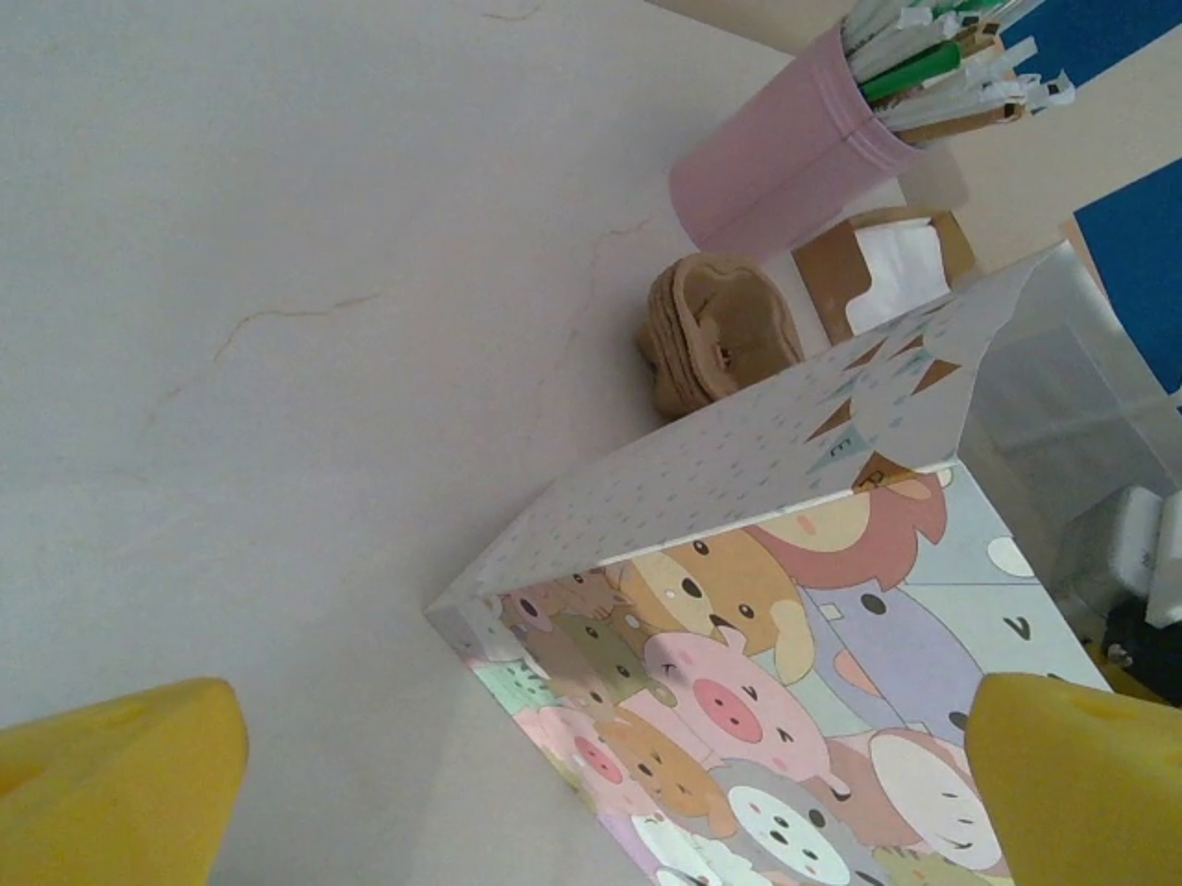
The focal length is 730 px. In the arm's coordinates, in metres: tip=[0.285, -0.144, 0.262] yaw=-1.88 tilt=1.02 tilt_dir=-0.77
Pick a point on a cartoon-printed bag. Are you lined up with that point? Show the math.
Cartoon-printed bag: at (776, 702)
Where the gripper would land if lowered straight down: (232, 748)
Error right in the image ~ 0.117 m
Error up in the image ~ 0.010 m
Image right, in the arm's axes = (cos(yaw), sin(yaw)) = (cos(-1.88), sin(-1.88)) = (-0.304, -0.953)
Image up, in the arm's axes = (-sin(yaw), cos(yaw)) = (0.953, -0.304)
Move = error right * image right + error up * image up = 0.117 * (-0.304, -0.953) + 0.010 * (0.953, -0.304) = (-0.026, -0.115) m
Goal = tip + move = (0.285, -0.144) + (-0.026, -0.115) = (0.259, -0.259) m
Length of the move = sqrt((-0.026)**2 + (-0.115)**2) = 0.118 m
Lined up (within 0.02 m)? 0.118 >= 0.02, so no
